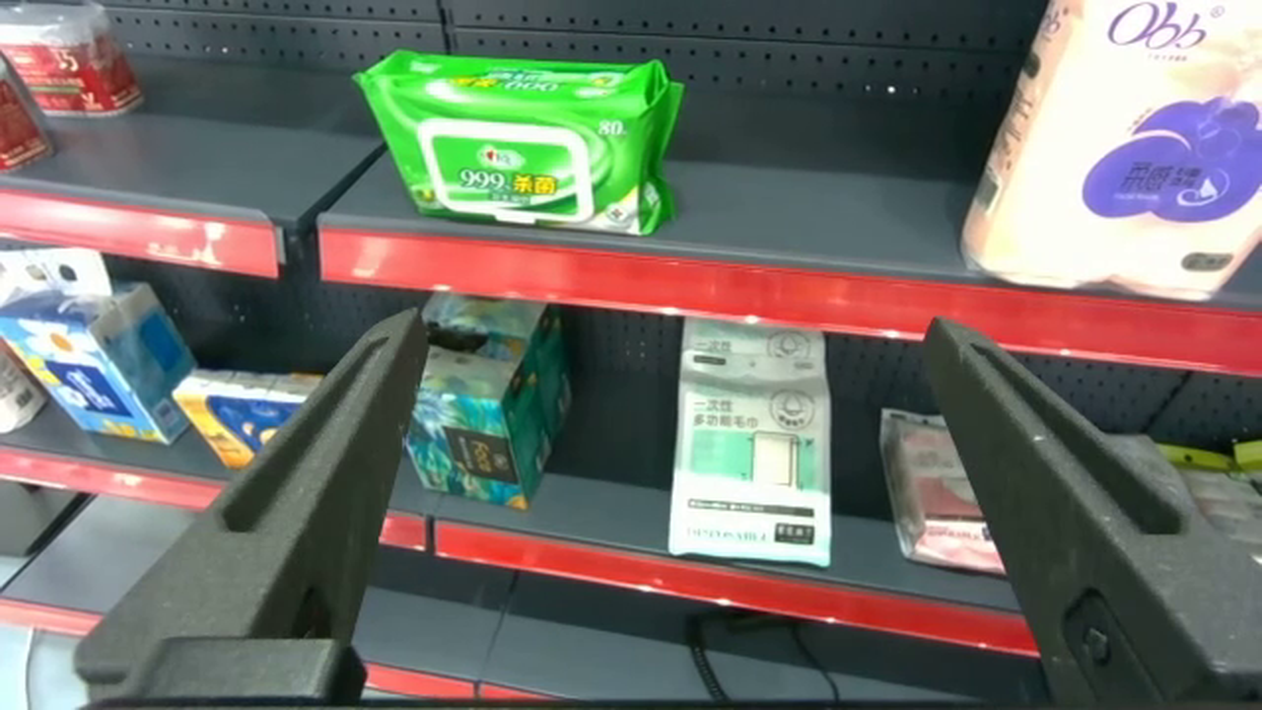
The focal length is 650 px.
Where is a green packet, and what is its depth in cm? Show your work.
Pixel: (527, 141)
Endpoints: (385, 137), (664, 148)
Size in pixels = sqrt((664 - 385)**2 + (148 - 137)**2) = 279 px
Physical size ~ 17.8 cm
Depth = focal length * physical size / size in pixels = 650 * 17.8 / 279 = 41.5 cm
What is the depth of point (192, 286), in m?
0.85
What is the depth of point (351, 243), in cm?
45.0
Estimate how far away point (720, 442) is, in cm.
69.1
